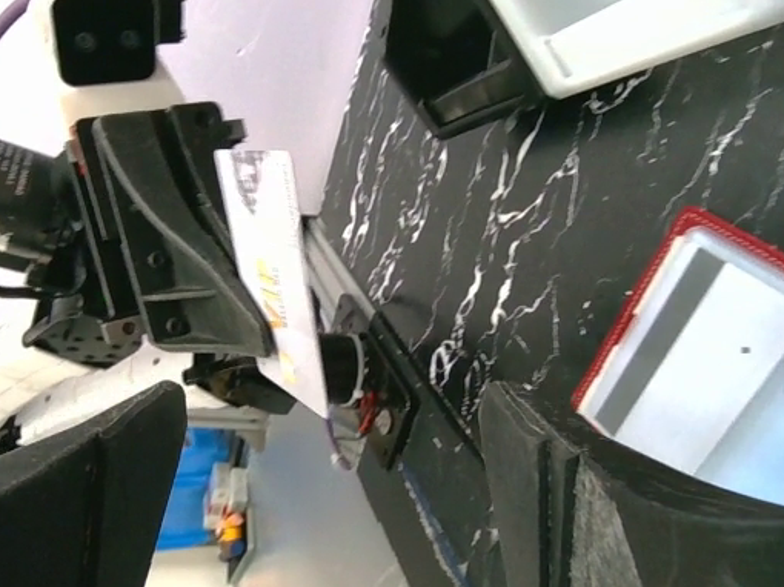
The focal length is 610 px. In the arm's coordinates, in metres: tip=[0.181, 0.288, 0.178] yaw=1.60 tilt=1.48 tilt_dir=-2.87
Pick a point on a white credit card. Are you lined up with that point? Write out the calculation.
White credit card: at (257, 177)
Going straight down, the gripper lands at: (749, 440)
Gap right in the image ~ -0.017 m
Gap up in the image ~ 0.071 m
Image right, in the arm's axes = (cos(yaw), sin(yaw)) = (cos(1.60), sin(1.60)) = (-0.029, 1.000)
Image up, in the arm's axes = (-sin(yaw), cos(yaw)) = (-1.000, -0.029)
Move = gap right * image right + gap up * image up = -0.017 * (-0.029, 1.000) + 0.071 * (-1.000, -0.029) = (-0.071, -0.019) m
Goal = tip + move = (0.181, 0.288) + (-0.071, -0.019) = (0.110, 0.269) m
Distance to move = sqrt((-0.071)**2 + (-0.019)**2) = 0.073 m
Lined up (within 0.02 m)? 0.073 >= 0.02, so no
